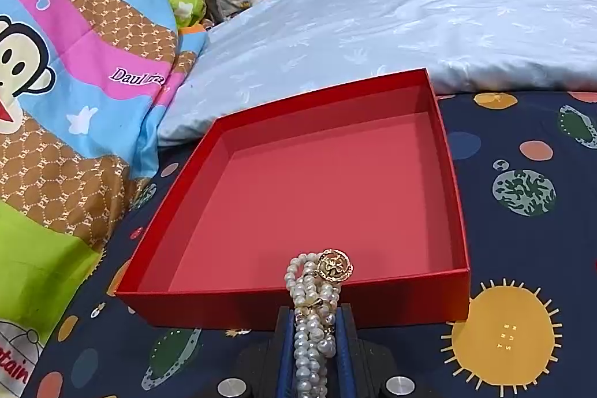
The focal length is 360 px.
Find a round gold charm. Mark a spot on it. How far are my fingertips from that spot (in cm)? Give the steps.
Where the fingertips would meet: at (318, 329), depth ≈ 12.9 cm
Round gold charm: at (334, 266), depth ≈ 13.4 cm
Forward = object depth - fingertip depth = 13.4 - 12.9 = 0.5 cm
Right of the fingertips ≈ 0.6 cm
Down from the fingertips ≈ -2.3 cm
Total distance = sqrt(forward^2 + right^2 + down^2) = sqrt(0.5^2 + 0.6^2 + (-2.3)^2) = 2.4 cm
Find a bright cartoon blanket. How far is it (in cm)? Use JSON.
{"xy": [32, 119], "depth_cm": 39.5}
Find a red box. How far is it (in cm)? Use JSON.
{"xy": [350, 166], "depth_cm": 32.1}
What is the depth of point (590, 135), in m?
0.246
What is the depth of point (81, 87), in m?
0.488
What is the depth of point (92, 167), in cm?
44.4
